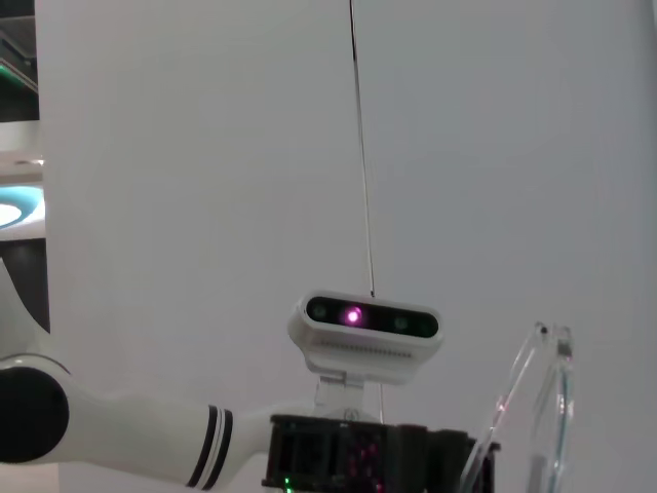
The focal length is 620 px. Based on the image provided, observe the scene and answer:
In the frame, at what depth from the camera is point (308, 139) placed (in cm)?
74.1

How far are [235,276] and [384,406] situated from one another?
0.763ft

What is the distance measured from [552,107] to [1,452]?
0.661 metres

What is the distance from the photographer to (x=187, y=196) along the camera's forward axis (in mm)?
736

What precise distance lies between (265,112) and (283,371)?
0.307m

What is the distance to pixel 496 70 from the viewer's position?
0.750 metres

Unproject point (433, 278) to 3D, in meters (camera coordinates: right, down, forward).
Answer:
(0.117, 0.037, 0.740)

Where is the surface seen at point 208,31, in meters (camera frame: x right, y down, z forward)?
(-0.151, -0.258, 0.745)

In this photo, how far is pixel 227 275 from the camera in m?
0.733

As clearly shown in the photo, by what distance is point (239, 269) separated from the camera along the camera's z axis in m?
0.734

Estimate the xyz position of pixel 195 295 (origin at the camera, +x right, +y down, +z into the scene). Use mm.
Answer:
(-164, 55, 732)

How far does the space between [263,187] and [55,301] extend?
27.4 centimetres

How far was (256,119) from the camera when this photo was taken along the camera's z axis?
741 mm

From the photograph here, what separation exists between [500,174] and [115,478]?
580mm

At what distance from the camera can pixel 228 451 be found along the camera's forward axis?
45.0cm

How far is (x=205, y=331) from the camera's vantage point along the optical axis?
2.395 ft

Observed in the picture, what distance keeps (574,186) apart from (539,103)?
108 mm

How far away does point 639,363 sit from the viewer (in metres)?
0.740
